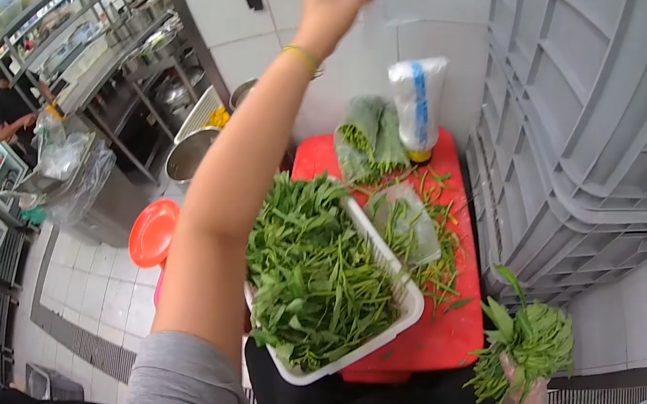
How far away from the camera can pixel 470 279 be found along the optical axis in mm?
602

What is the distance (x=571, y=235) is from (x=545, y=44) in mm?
272

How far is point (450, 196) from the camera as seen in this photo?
0.72 m

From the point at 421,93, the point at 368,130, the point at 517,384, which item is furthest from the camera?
the point at 368,130

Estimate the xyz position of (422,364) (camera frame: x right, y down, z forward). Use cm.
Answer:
(20.0, 33.9, 53.4)

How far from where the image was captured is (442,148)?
0.81 metres

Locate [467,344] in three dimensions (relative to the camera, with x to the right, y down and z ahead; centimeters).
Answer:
(30.3, 30.5, 53.3)

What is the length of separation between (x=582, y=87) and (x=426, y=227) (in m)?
0.49

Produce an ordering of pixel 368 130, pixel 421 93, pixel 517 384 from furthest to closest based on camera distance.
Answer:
pixel 368 130, pixel 421 93, pixel 517 384

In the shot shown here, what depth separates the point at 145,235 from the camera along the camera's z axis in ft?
1.99

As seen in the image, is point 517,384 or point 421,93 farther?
point 421,93

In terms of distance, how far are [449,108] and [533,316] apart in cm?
72.8

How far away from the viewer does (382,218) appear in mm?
709

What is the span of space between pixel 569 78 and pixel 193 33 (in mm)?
886

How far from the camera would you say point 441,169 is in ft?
2.54

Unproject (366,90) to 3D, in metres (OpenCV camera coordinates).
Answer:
(0.134, -0.368, 0.929)

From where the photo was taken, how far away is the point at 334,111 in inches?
37.85

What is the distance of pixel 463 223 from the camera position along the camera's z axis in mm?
674

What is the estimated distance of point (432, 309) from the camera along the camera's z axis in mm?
587

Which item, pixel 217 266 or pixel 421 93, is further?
pixel 421 93

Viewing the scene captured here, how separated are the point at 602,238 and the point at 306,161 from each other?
2.508 feet

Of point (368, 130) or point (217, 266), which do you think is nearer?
point (217, 266)

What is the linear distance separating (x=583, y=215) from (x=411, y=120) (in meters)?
0.44
